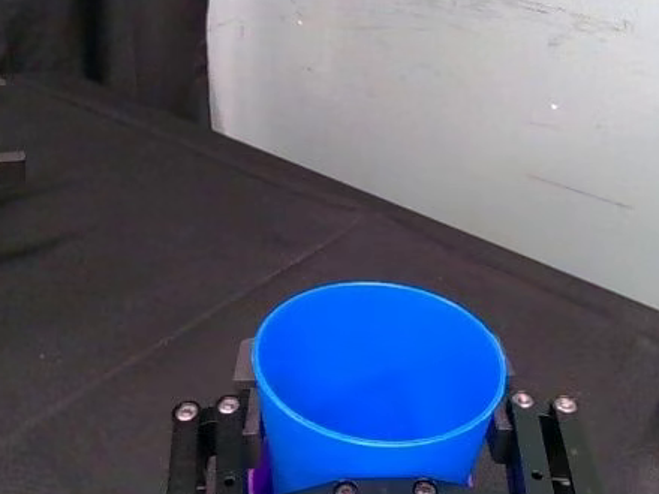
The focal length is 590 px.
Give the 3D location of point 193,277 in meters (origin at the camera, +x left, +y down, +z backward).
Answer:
(0.093, 0.021, -0.409)

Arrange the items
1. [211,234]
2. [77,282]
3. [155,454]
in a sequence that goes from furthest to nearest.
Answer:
1. [211,234]
2. [77,282]
3. [155,454]

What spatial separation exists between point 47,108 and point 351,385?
2.065 feet

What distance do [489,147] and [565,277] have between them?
331 mm

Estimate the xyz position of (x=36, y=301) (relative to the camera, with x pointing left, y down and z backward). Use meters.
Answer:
(0.186, 0.035, -0.376)

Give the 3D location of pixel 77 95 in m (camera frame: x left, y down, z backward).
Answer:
(0.314, -0.189, -0.722)

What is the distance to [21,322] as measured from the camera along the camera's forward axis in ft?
1.176

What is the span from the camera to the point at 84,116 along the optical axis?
0.663 metres

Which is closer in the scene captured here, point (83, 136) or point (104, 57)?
point (83, 136)

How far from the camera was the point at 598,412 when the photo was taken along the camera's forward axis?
1.060 feet

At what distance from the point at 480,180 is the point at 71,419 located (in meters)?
0.583

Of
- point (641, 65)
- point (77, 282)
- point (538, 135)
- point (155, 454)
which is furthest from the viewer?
point (538, 135)

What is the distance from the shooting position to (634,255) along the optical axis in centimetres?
65.8

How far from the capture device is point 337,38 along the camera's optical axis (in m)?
0.818

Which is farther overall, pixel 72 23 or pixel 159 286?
pixel 72 23

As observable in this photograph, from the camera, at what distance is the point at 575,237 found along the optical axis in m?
0.696

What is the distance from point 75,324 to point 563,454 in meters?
0.299

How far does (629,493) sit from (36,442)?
28.2 centimetres

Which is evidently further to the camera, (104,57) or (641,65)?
(104,57)

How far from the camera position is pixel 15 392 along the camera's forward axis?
311 millimetres

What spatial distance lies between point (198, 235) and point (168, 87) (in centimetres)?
47.1

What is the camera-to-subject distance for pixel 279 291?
1.321ft

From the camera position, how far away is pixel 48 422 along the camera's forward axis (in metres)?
0.296
